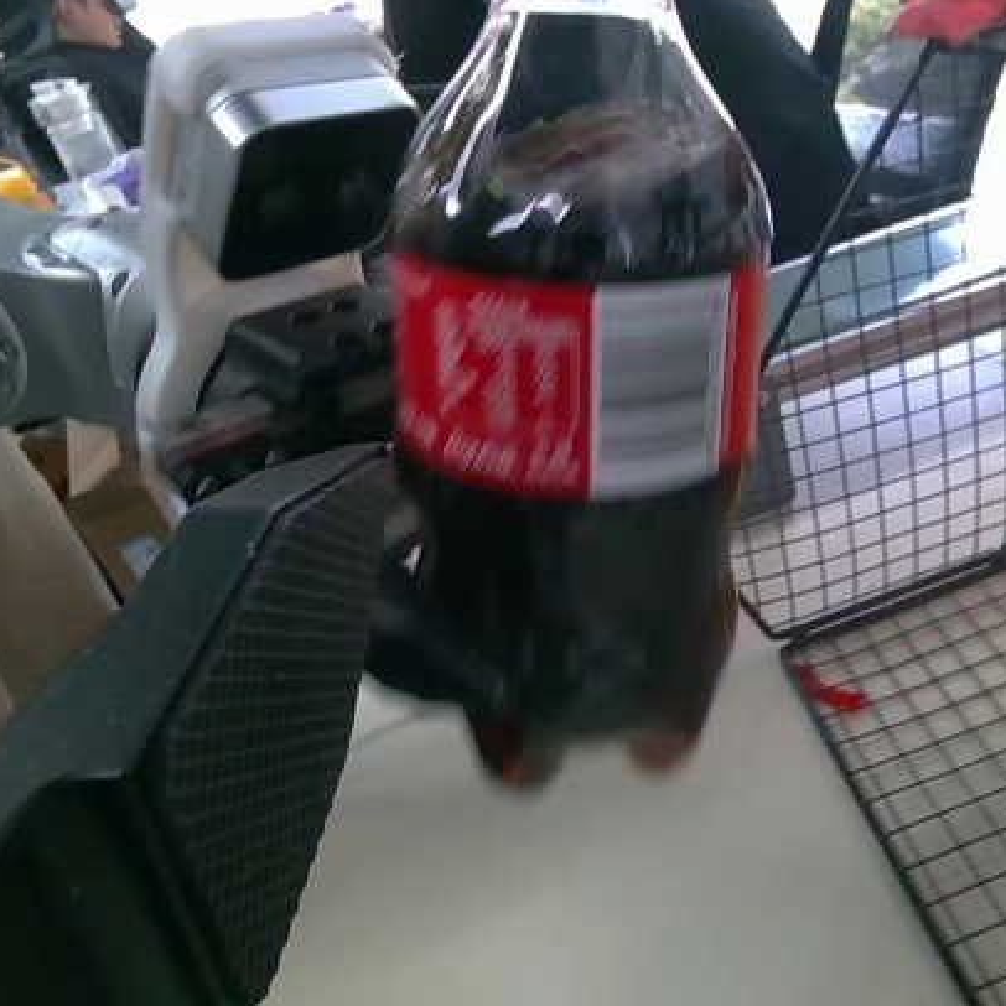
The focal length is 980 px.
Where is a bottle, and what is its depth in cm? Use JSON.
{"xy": [581, 236], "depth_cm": 13.3}
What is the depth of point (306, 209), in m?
0.188
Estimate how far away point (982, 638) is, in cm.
35.1
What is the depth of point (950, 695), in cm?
33.3
